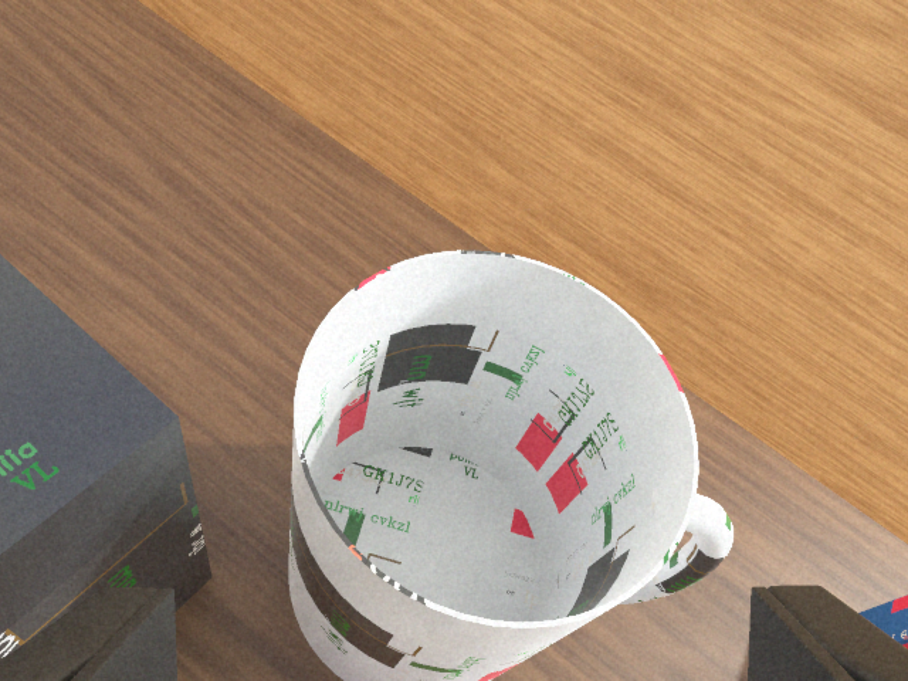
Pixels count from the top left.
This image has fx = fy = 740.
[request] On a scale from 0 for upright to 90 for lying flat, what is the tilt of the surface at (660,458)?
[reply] About 1 deg
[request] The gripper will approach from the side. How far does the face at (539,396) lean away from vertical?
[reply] About 1 deg
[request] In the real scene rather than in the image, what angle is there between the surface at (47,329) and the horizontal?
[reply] About 0 deg
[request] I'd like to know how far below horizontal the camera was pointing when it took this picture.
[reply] About 55 deg
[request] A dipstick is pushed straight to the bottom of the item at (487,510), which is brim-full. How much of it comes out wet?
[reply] About 11.5 cm
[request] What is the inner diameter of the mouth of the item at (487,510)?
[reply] About 9.1 cm
